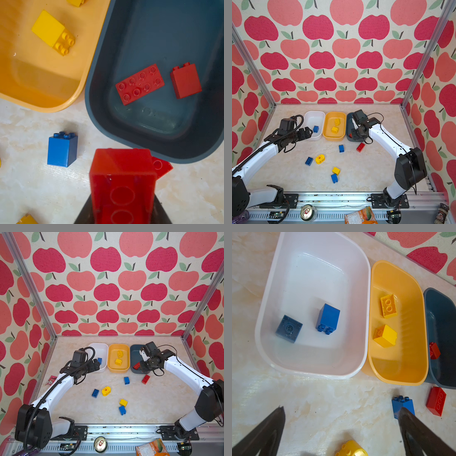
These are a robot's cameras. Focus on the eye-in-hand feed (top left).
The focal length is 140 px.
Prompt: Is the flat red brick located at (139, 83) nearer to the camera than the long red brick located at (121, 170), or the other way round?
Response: Pretty sure it's the long red brick.

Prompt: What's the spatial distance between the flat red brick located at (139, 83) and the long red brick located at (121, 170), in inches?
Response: Around 6in, point to point.

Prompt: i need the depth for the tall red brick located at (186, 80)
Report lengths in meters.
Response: 0.20m, roughly.

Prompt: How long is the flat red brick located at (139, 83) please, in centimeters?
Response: Roughly 6cm at its longest.

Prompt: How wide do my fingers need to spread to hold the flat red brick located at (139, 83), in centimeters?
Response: Somewhere near 3cm.

